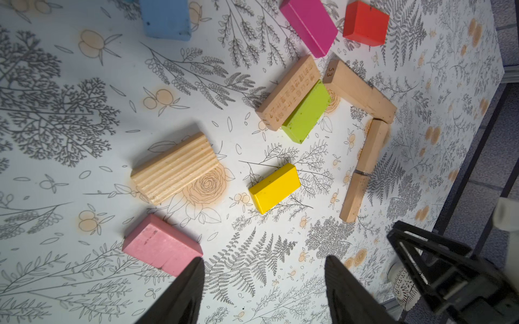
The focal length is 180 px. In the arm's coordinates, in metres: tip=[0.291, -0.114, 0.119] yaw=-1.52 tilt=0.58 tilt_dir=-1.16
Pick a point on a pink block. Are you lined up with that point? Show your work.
Pink block: pixel (161, 244)
Going straight down, the gripper lands at: (208, 190)
Gap right in the picture ≈ -0.046 m
Gap up in the picture ≈ -0.030 m
Picture right, in the arm's axes = (cos(yaw), sin(yaw)) = (cos(-1.52), sin(-1.52)) = (0.051, -0.999)
Picture up, in the arm's axes = (-sin(yaw), cos(yaw)) = (0.999, 0.051)
Move = gap right × picture right + gap up × picture up = -0.046 × (0.051, -0.999) + (-0.030) × (0.999, 0.051) = (-0.032, 0.044) m
New position = tip + move = (0.291, -0.114) + (-0.032, 0.044) = (0.259, -0.070) m
Length of the move = √((-0.032)² + 0.044²) = 0.054 m
Lined up (within 0.02 m)? 0.054 ≥ 0.02, so no
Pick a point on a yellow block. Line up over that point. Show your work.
Yellow block: pixel (273, 188)
Going straight down, the gripper lands at: (208, 190)
Gap right in the picture ≈ 0.066 m
Gap up in the picture ≈ -0.006 m
Picture right, in the arm's axes = (cos(yaw), sin(yaw)) = (cos(-1.52), sin(-1.52)) = (0.051, -0.999)
Picture up, in the arm's axes = (-sin(yaw), cos(yaw)) = (0.999, 0.051)
Move = gap right × picture right + gap up × picture up = 0.066 × (0.051, -0.999) + (-0.006) × (0.999, 0.051) = (-0.003, -0.066) m
New position = tip + move = (0.291, -0.114) + (-0.003, -0.066) = (0.288, -0.180) m
Length of the move = √((-0.003)² + (-0.066)²) = 0.066 m
Lined up before the move (within 0.02 m)? 0.066 ≥ 0.02, so no
